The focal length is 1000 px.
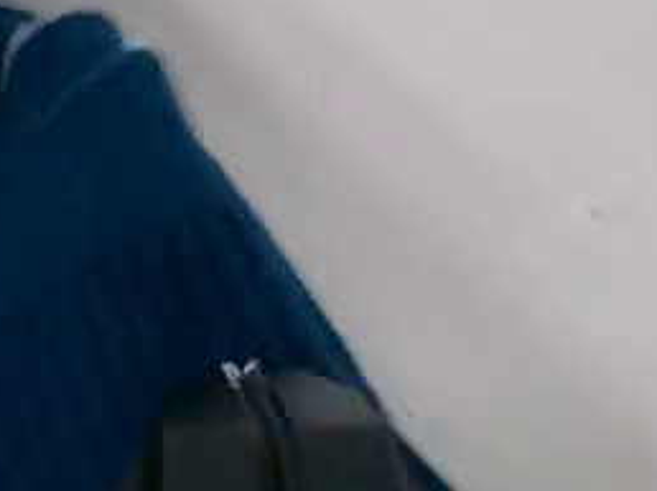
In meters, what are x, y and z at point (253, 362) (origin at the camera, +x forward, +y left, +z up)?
(0.097, 0.008, -0.012)

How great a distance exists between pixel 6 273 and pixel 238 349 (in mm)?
29

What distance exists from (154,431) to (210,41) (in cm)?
9.0

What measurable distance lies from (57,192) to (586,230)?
0.067 m

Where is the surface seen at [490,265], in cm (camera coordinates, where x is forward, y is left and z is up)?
(13.0, -2.0, -0.3)

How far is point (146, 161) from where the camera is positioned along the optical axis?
107mm

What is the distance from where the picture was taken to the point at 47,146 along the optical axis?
113mm

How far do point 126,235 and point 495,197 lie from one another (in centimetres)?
5.4

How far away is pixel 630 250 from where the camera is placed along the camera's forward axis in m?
0.131

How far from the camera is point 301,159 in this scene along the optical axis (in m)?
0.140

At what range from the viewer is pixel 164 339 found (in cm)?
9.9

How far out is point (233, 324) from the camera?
0.099 m

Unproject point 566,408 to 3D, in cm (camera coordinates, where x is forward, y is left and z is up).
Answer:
(12.0, -2.7, -1.9)

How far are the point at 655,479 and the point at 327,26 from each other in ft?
0.258

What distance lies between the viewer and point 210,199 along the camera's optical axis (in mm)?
104

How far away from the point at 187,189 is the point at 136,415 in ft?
0.080

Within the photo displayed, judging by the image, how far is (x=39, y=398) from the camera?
0.327ft

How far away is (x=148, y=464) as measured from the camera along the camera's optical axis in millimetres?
71
